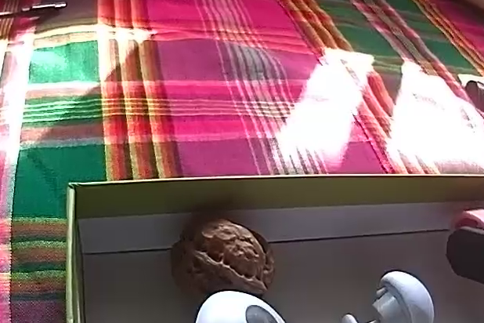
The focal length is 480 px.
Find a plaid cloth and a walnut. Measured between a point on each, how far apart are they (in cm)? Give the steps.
Plaid cloth: pixel (307, 59), depth ≈ 26.5 cm
Walnut: pixel (215, 253), depth ≈ 13.9 cm
Offset in the image plane ≈ 11.2 cm
Depth offset = 26.5 - 13.9 = 12.6 cm
Straight-line distance = sqrt(offset in the image plane^2 + depth offset^2) = sqrt(11.2^2 + 12.6^2) = 16.9 cm
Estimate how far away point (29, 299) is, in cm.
14.3
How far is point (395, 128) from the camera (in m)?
0.242
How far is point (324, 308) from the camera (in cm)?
16.4
